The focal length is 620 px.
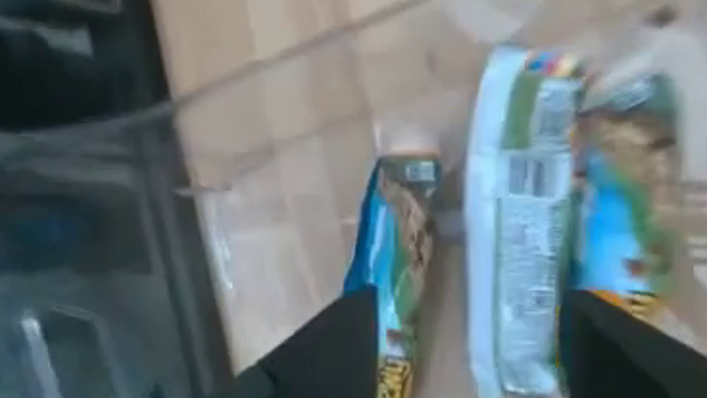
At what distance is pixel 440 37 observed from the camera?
0.809 feet

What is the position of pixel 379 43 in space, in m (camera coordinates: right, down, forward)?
(0.011, -0.064, 0.257)

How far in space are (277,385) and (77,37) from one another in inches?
10.15

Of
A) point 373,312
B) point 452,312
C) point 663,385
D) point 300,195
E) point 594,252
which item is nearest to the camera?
point 663,385

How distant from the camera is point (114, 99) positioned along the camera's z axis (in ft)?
0.978

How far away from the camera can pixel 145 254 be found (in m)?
0.293

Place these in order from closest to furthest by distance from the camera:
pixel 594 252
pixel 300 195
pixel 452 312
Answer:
pixel 594 252
pixel 452 312
pixel 300 195

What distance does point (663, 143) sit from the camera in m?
0.205

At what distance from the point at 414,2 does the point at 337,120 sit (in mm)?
57

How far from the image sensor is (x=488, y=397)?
21.9 cm

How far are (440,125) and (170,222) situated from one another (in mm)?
137

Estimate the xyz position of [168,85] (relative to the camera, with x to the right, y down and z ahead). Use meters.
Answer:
(-0.084, -0.052, 0.298)

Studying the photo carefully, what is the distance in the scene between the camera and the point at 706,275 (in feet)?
0.692

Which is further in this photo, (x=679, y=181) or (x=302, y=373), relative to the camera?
(x=679, y=181)

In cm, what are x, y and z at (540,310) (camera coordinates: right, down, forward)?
(6.5, 3.9, 20.9)

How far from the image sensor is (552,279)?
8.17 inches

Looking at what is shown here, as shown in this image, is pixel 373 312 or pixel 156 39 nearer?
pixel 373 312

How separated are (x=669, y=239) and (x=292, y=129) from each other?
0.158 m

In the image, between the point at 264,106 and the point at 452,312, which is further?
the point at 264,106

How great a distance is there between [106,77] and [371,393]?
0.800 feet

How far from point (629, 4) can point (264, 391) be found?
20.8cm

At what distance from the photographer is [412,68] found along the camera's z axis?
25.2 centimetres

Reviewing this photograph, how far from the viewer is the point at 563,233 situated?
207mm
